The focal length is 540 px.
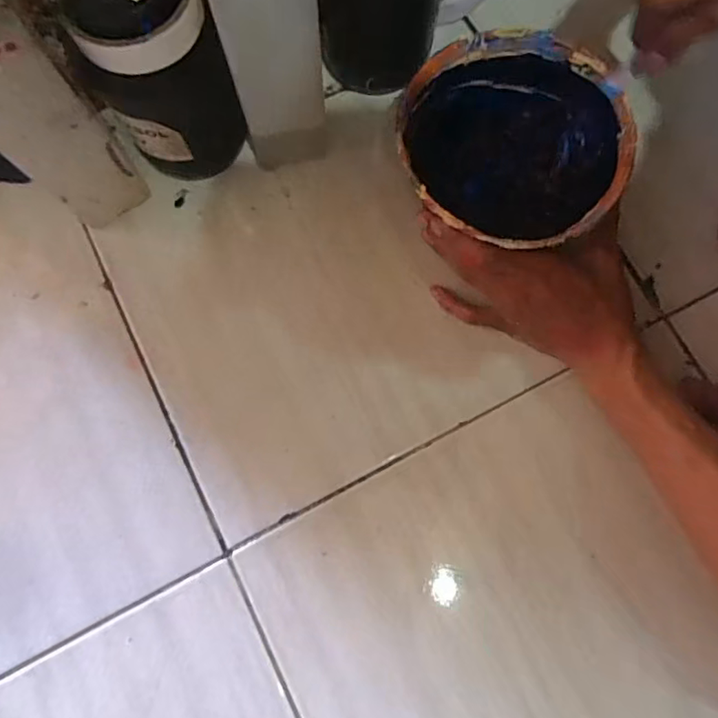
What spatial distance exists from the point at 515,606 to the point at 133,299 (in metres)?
0.39

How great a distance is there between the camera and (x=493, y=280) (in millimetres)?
401

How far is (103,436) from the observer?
1.427 ft

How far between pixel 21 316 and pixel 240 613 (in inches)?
11.67

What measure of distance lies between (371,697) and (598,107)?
0.47 metres

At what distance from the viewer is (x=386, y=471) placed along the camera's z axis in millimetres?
437

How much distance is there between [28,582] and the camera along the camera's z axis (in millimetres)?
416

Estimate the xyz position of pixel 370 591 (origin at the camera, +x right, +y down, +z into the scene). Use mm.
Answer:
(8, 173, 424)

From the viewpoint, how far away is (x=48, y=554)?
42.0 centimetres

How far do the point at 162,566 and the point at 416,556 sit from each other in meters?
0.19

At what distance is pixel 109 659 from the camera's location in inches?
16.33

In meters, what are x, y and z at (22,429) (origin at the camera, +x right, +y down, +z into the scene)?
(-0.269, 0.055, 0.435)

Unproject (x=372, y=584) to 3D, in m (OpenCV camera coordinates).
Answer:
(0.010, 0.167, 0.424)

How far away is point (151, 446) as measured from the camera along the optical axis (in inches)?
17.09

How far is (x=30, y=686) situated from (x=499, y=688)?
1.112 ft

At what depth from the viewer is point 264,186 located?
46.6 cm

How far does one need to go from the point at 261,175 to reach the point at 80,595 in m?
0.36

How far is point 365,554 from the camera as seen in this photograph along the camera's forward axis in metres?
0.43
